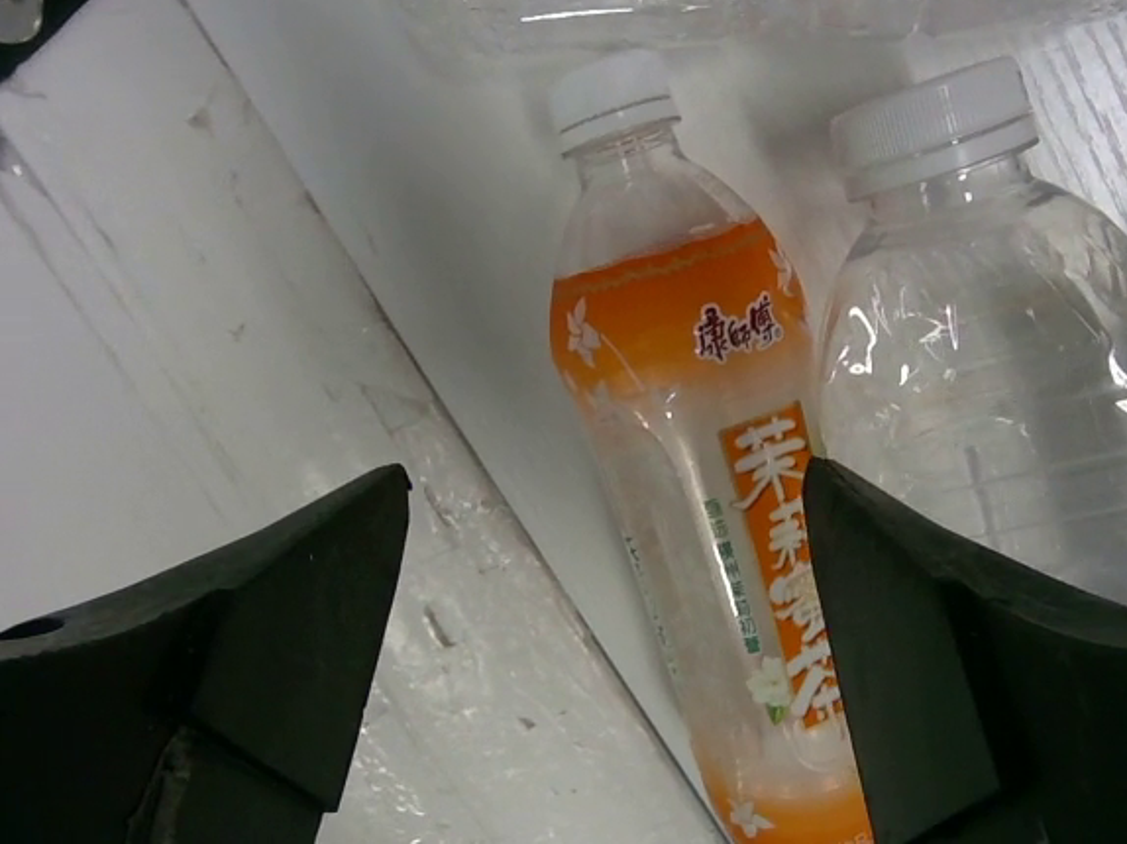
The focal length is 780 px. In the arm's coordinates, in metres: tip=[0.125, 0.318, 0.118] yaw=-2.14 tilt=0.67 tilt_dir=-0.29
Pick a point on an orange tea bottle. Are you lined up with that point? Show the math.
Orange tea bottle: at (678, 413)
Going straight down, the gripper lands at: (637, 433)
Error right in the image ~ 0.009 m
Error up in the image ~ 0.006 m
Image right, in the arm's axes = (cos(yaw), sin(yaw)) = (cos(-2.14), sin(-2.14)) = (-0.539, -0.842)
Image up, in the arm's axes = (-sin(yaw), cos(yaw)) = (0.842, -0.539)
Move = error right * image right + error up * image up = 0.009 * (-0.539, -0.842) + 0.006 * (0.842, -0.539) = (0.000, -0.011) m
Target = tip + move = (0.125, 0.318) + (0.000, -0.011) = (0.125, 0.307) m
Distance to move = sqrt(0.000**2 + (-0.011)**2) = 0.011 m
Lined up (within 0.02 m)? 0.011 < 0.02, so yes
